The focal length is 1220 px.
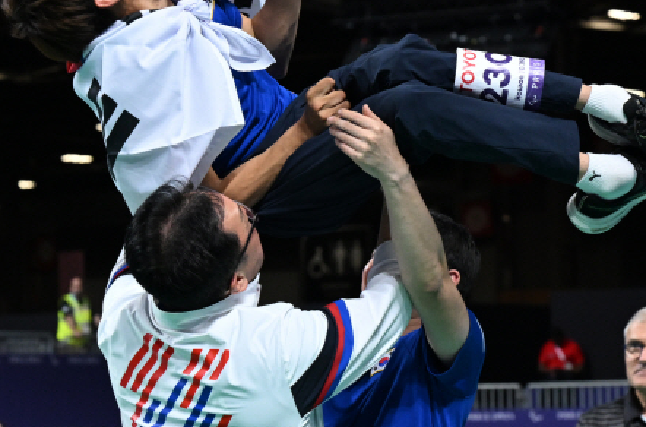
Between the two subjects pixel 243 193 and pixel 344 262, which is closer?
pixel 243 193

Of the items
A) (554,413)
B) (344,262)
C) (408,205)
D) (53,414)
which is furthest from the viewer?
(344,262)

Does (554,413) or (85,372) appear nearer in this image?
(554,413)

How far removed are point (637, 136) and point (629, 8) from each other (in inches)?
885

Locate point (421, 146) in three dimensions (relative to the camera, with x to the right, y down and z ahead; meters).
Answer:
(0.23, -0.15, 2.82)

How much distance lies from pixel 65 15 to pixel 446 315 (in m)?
1.14

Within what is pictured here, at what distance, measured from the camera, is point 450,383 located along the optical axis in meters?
2.80

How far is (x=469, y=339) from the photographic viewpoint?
278cm

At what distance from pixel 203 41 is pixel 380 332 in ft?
2.69

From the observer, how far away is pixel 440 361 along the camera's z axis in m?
2.80

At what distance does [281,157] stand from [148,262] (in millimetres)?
575

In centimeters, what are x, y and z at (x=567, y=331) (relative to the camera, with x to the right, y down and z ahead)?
(366, 176, 1824)

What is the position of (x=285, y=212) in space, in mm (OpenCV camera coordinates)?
(-91, -2, 2991)

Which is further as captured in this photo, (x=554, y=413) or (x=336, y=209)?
(x=554, y=413)

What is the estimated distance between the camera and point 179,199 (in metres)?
2.52

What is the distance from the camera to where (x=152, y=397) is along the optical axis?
2571 mm

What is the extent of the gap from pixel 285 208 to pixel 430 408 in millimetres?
594

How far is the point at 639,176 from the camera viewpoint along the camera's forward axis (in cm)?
304

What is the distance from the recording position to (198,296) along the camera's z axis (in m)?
2.47

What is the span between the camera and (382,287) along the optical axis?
8.78 feet

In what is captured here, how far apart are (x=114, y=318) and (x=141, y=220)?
0.25 meters

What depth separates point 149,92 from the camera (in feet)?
9.13

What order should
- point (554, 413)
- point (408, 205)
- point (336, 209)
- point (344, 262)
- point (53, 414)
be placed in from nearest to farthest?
point (408, 205) → point (336, 209) → point (554, 413) → point (53, 414) → point (344, 262)
